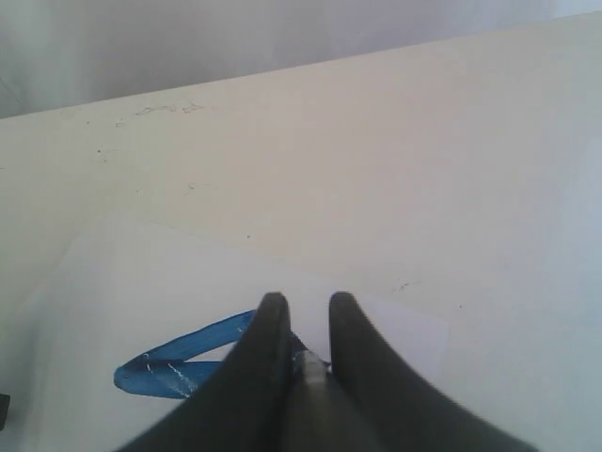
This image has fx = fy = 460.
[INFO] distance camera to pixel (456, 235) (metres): 0.33
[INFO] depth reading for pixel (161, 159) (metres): 0.43
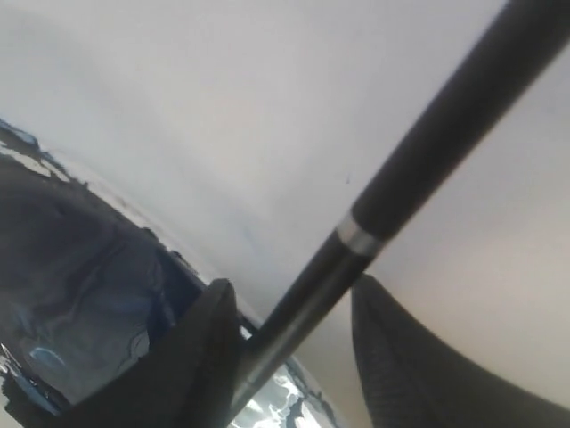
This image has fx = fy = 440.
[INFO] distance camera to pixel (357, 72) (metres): 0.10
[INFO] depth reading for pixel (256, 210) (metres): 0.14
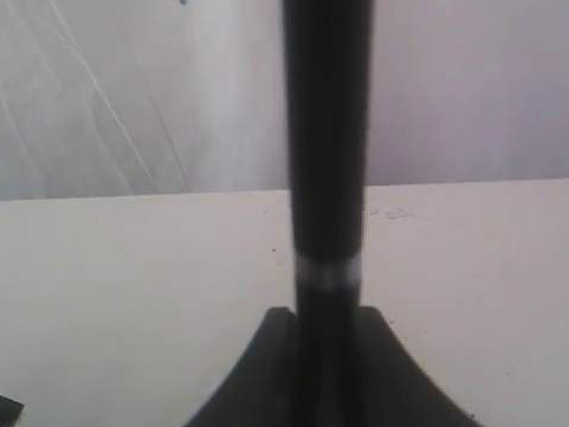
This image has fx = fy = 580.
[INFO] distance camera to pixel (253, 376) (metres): 0.09
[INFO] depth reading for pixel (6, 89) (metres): 0.69
